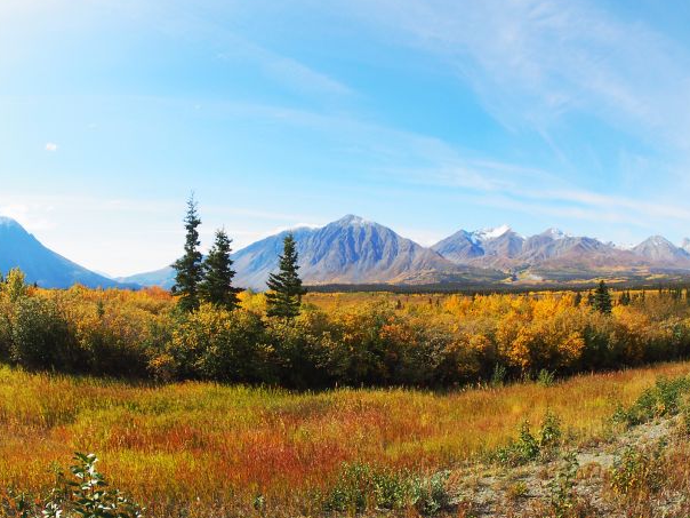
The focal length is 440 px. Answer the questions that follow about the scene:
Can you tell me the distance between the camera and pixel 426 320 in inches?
1041

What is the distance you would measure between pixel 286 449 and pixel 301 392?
449 inches

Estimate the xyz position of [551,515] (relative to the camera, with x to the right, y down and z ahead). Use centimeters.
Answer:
(284, 358, 619)

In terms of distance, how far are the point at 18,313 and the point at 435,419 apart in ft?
59.9

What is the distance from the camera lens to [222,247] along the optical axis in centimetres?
3665

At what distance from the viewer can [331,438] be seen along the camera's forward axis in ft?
36.0

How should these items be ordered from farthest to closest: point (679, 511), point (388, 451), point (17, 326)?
point (17, 326) → point (388, 451) → point (679, 511)

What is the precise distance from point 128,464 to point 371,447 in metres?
5.26

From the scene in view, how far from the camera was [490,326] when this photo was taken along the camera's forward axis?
27665 millimetres

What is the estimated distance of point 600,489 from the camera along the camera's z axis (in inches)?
277

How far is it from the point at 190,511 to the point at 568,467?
555 centimetres

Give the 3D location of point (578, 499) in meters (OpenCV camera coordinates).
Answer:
(3.38, 3.53, 6.55)

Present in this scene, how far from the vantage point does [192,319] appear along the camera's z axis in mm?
21178

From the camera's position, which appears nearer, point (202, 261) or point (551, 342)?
point (551, 342)

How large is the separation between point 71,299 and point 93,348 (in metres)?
4.76

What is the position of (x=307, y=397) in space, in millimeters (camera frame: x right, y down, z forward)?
(-1639, 6036, 18728)

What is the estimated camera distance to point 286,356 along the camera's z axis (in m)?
21.9

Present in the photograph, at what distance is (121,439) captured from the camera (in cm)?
1016

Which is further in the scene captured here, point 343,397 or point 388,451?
point 343,397

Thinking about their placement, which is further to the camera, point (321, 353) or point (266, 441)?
point (321, 353)

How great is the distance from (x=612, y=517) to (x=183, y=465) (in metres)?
7.00

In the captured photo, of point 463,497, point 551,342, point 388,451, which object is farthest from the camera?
point 551,342

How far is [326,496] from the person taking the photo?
22.6 feet
